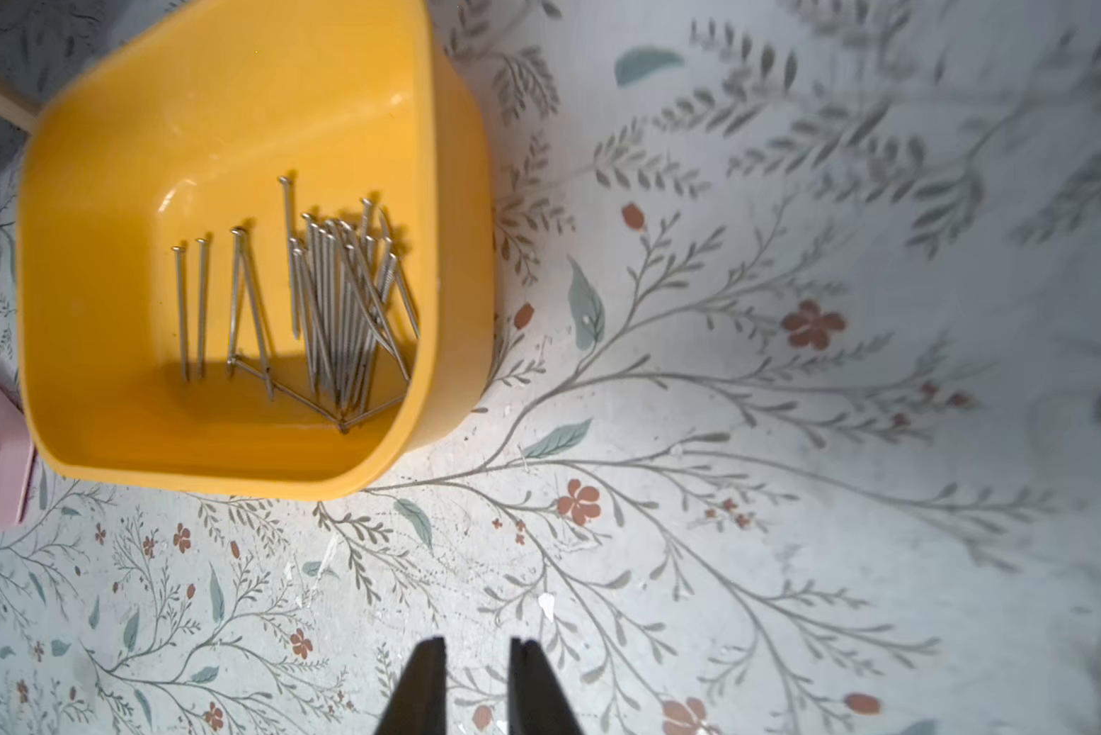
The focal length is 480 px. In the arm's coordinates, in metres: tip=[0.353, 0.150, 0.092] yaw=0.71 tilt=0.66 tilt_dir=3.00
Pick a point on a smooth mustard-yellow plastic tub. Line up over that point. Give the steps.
Smooth mustard-yellow plastic tub: at (297, 75)
Where the gripper would land: (597, 545)
Gap right in the image ≈ -0.120 m
Gap up in the image ≈ 0.177 m
Image right, in the arm's axes = (cos(yaw), sin(yaw)) = (cos(0.71), sin(0.71)) = (0.758, 0.652)
Image up, in the arm's axes = (-sin(yaw), cos(yaw)) = (-0.652, 0.758)
Move = gap right × image right + gap up × image up = -0.120 × (0.758, 0.652) + 0.177 × (-0.652, 0.758) = (-0.206, 0.056) m
Goal = tip + move = (0.353, 0.150) + (-0.206, 0.056) = (0.147, 0.206) m
Length of the move = √((-0.206)² + 0.056²) = 0.213 m
Lined up already (within 0.02 m)? 0.213 ≥ 0.02, so no
